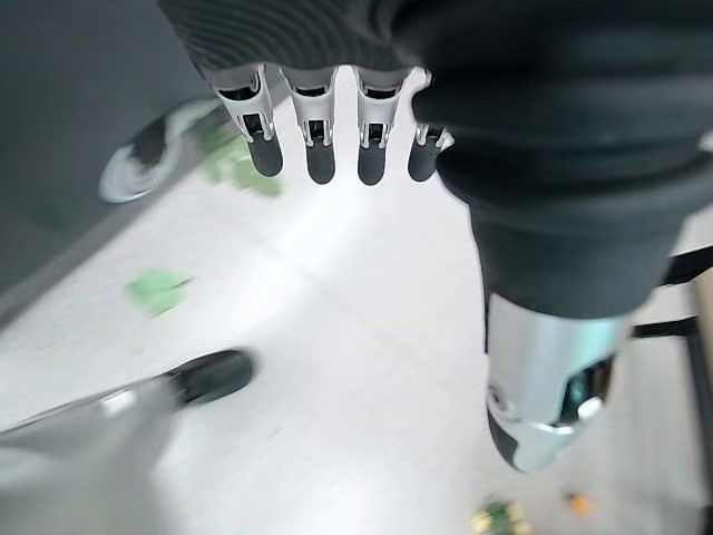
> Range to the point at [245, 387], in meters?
It's 0.554m away.
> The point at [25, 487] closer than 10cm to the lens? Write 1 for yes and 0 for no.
0
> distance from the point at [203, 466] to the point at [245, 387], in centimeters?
That's roughly 12.2cm.
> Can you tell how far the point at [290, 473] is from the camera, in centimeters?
54.1cm, roughly.
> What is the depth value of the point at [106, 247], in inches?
It's roughly 21.7in from the lens.
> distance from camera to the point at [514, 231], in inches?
Around 2.6in.
